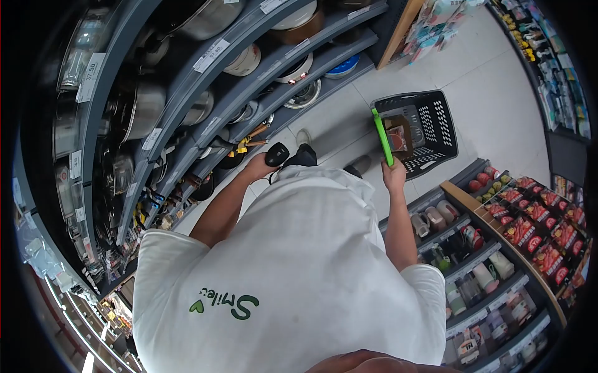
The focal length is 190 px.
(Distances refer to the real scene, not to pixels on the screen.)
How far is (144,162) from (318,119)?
1.124 m

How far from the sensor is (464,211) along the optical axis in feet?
2.927

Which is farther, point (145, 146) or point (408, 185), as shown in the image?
point (408, 185)

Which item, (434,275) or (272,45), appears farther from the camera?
(272,45)

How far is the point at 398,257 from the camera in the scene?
1.404ft

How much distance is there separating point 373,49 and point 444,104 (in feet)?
1.773

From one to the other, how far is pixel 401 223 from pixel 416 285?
0.231m

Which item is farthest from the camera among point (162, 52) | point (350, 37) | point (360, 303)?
point (350, 37)

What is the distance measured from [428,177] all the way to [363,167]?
59.6 cm

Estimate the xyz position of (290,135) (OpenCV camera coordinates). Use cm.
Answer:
(-12.1, -39.2, 140.8)

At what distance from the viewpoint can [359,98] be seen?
3.929ft

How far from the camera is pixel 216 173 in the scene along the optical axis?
1.427 meters

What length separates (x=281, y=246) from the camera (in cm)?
24.3

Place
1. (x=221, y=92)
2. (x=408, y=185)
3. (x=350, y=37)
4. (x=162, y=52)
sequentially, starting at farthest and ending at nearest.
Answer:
(x=408, y=185), (x=350, y=37), (x=221, y=92), (x=162, y=52)

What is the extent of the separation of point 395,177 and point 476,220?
2.467ft

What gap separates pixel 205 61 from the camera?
330 mm

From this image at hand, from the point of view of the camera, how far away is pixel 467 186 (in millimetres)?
1055

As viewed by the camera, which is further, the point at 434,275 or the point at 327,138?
the point at 327,138

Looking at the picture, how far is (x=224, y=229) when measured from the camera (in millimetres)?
382

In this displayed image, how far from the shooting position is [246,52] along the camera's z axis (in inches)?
18.96

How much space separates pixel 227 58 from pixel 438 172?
1579mm

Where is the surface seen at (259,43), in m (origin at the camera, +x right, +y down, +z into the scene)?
(-0.168, -0.512, 0.520)

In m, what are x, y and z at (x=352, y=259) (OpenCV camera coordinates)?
(0.063, 0.100, 0.249)
